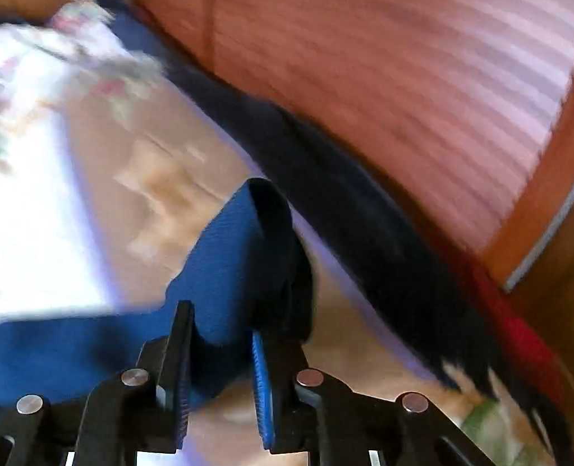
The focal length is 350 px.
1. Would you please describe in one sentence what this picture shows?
A black gripper is at a bunched-up dark blue cloth above a tan patterned fabric with a dark border, with a reddish-brown surface beyond it.
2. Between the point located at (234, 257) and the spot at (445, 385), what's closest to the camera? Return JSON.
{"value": "point located at (234, 257)"}
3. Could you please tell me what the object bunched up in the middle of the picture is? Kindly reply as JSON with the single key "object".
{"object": "dark blue cloth"}
